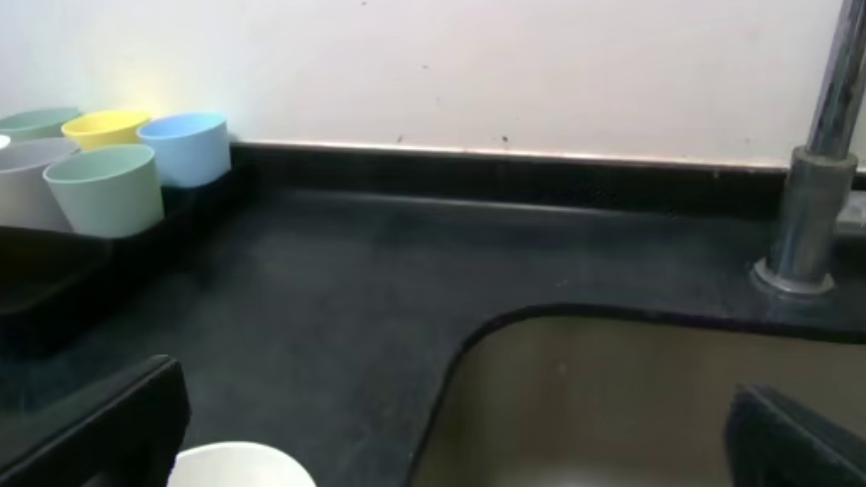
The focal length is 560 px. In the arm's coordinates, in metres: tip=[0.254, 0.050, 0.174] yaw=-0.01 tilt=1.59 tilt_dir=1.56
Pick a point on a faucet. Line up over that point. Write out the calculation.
Faucet: at (792, 268)
Where the gripper would land: below the image
Error right in the image ≈ 0.222 m
Error up in the image ≈ 0.260 m
Image right, in the arm's axes = (cos(yaw), sin(yaw)) = (cos(-0.01), sin(-0.01)) = (1.000, -0.010)
Image up, in the arm's axes = (-sin(yaw), cos(yaw)) = (0.010, 1.000)
Move = error right × image right + error up × image up = 0.222 × (1.000, -0.010) + 0.260 × (0.010, 1.000) = (0.225, 0.258) m
Goal = tip + move = (0.254, 0.050) + (0.225, 0.258) = (0.479, 0.308) m
Distance to move = √(0.225² + 0.258²) = 0.342 m
Lined up already (within 0.02 m)? 0.342 ≥ 0.02, so no
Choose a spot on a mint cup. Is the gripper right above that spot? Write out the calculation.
Mint cup: at (106, 182)
Where the gripper would land: below the image
Error right in the image ≈ -0.272 m
Error up in the image ≈ 0.297 m
Image right, in the arm's axes = (cos(yaw), sin(yaw)) = (cos(-0.01), sin(-0.01)) = (1.000, -0.010)
Image up, in the arm's axes = (-sin(yaw), cos(yaw)) = (0.010, 1.000)
Move = error right × image right + error up × image up = -0.272 × (1.000, -0.010) + 0.297 × (0.010, 1.000) = (-0.269, 0.300) m
Goal = tip + move = (0.254, 0.050) + (-0.269, 0.300) = (-0.015, 0.350) m
Distance to move = √((-0.269)² + 0.300²) = 0.403 m
Lined up (within 0.02 m)? 0.403 ≥ 0.02, so no
